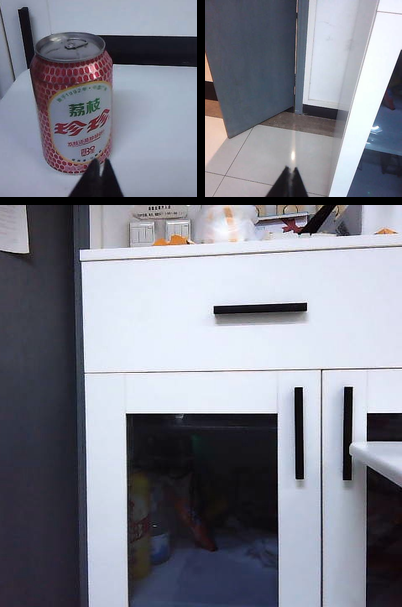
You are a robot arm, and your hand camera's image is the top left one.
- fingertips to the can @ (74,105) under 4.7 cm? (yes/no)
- no
